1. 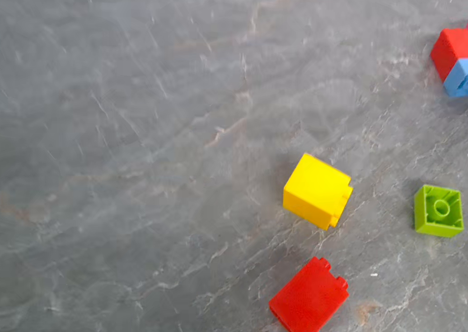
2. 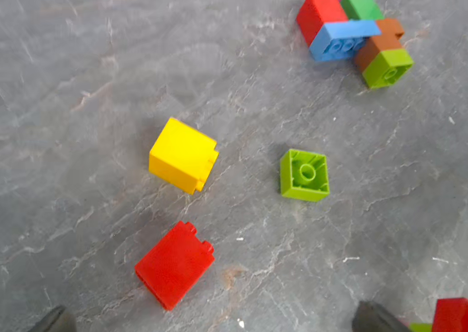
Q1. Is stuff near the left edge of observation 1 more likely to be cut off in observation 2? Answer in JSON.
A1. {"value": "yes"}

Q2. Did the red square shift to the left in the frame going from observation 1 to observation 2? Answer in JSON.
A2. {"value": "yes"}

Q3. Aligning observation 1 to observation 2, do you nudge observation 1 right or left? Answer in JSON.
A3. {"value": "left"}

